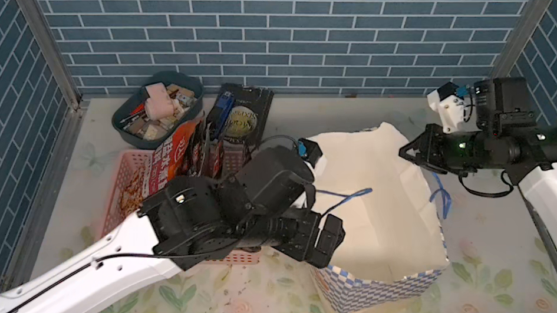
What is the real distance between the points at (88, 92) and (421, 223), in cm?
99.4
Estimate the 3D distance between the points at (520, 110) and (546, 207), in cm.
14.4
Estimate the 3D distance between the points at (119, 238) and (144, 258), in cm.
3.5
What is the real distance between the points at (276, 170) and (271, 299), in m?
0.53
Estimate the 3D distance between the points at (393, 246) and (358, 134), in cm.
30.7
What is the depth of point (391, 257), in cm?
90.7
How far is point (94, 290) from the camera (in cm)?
39.9
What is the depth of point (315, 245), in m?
0.55
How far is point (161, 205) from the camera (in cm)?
43.0
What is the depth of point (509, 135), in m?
0.54
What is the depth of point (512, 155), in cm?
53.0
